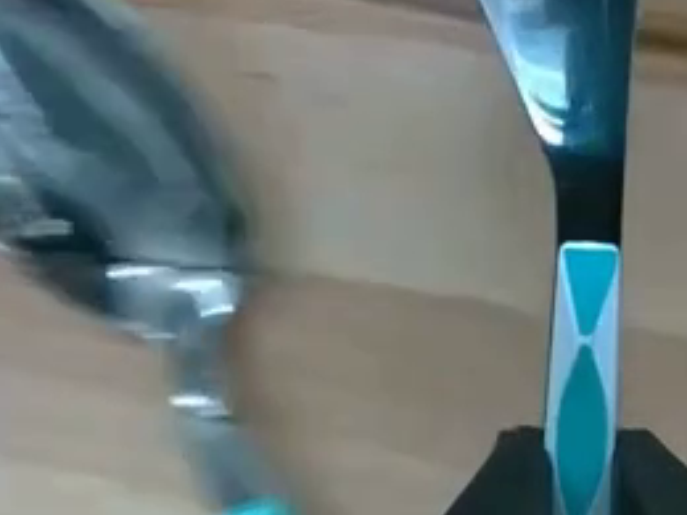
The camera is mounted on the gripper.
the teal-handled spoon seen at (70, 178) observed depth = 123 mm
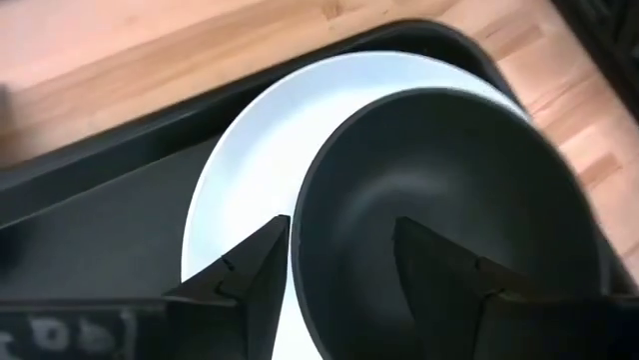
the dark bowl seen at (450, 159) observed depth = 186 mm
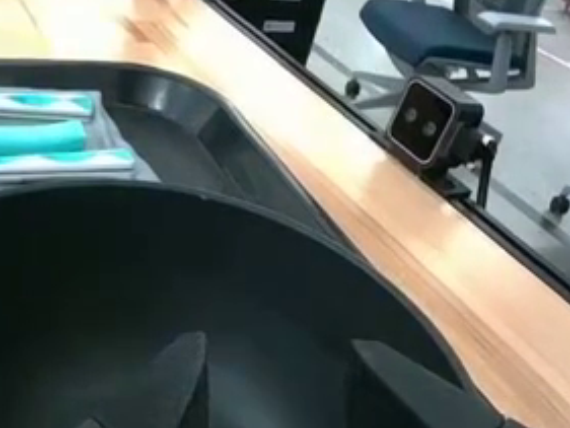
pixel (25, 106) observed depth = 293 mm
